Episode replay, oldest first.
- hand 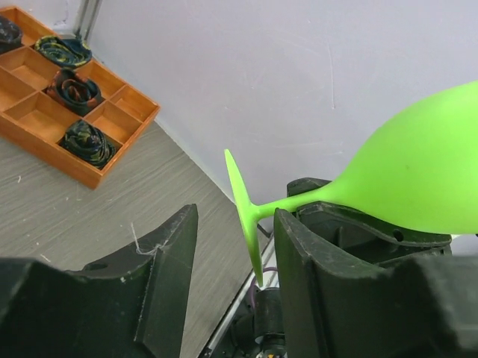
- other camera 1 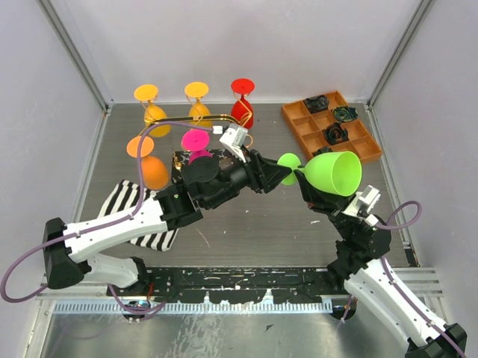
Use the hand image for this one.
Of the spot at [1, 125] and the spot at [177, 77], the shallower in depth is the spot at [1, 125].
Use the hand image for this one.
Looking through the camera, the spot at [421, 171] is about 13 centimetres away.
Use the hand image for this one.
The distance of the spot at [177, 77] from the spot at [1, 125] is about 37 centimetres.
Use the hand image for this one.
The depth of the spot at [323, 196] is 15 centimetres.
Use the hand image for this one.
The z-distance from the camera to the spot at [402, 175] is 14 centimetres.
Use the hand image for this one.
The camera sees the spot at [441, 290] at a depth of 3 centimetres.
